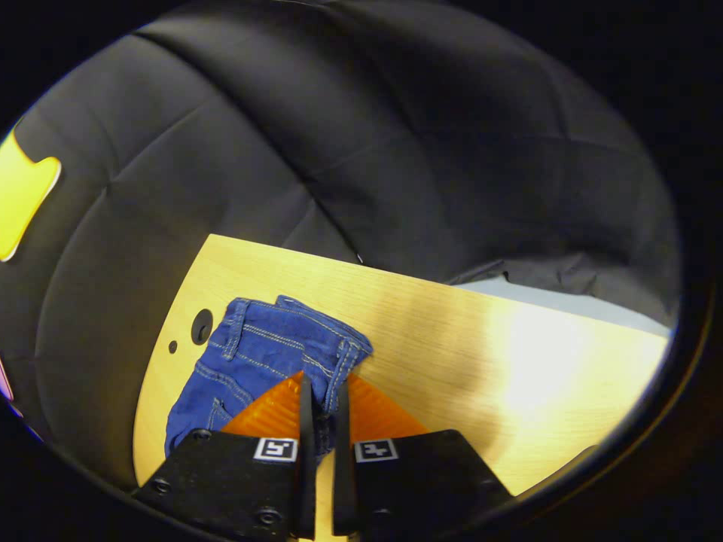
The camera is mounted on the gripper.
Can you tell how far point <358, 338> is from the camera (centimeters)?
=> Looks like 14.9 centimeters.
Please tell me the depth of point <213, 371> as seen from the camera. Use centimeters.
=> Close to 15.3 centimeters.
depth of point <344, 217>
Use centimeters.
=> 57.3 centimeters.
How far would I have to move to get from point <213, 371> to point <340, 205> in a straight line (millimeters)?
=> roughly 470 millimeters
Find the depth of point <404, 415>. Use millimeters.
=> I'd say 86 millimeters.
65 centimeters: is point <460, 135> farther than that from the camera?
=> no
